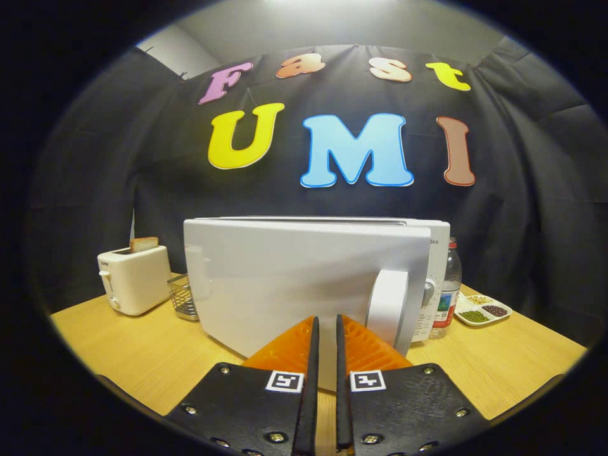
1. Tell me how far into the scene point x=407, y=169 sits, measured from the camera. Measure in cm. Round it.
57 centimeters
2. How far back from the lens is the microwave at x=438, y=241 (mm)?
251 millimeters
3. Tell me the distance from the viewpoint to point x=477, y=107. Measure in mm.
498 millimeters
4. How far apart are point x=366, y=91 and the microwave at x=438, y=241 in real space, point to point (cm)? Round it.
72 centimeters
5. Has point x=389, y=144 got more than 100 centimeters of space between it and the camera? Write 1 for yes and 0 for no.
0
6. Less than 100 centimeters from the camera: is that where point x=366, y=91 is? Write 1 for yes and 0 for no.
1
